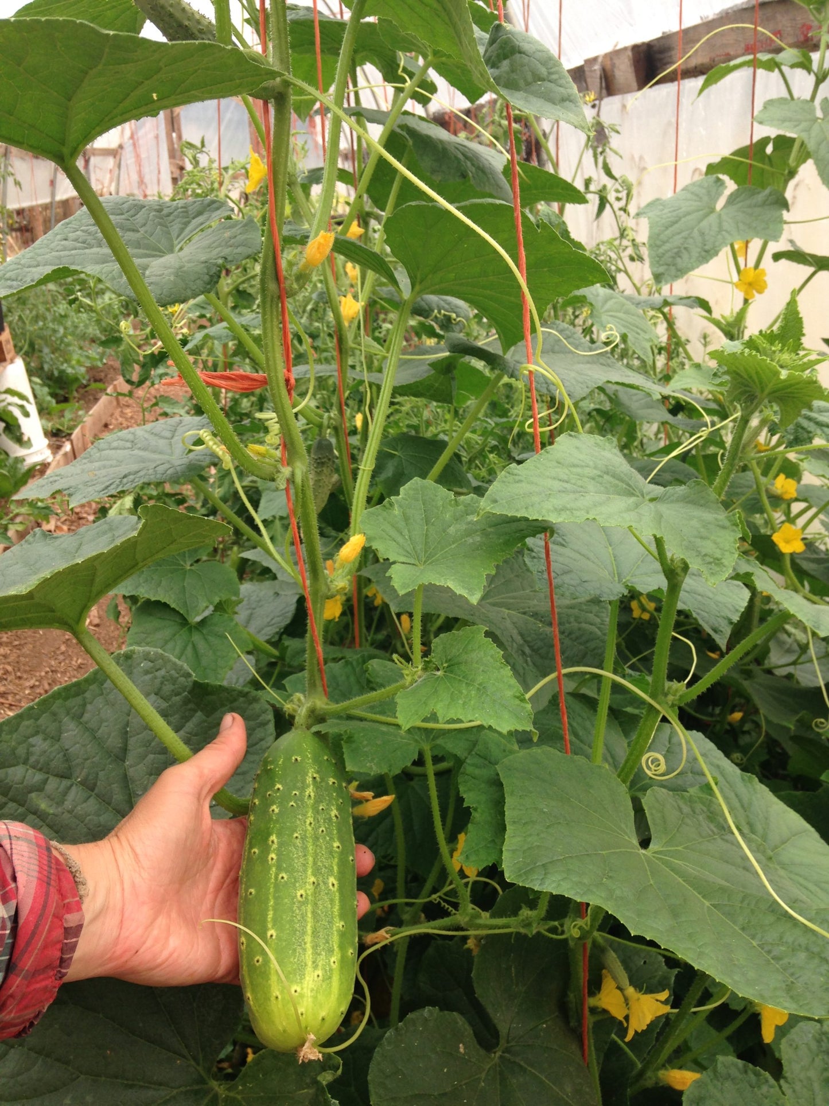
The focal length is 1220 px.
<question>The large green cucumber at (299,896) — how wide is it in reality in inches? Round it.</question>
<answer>3 inches.</answer>
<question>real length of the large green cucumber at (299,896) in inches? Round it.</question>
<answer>7 inches.</answer>
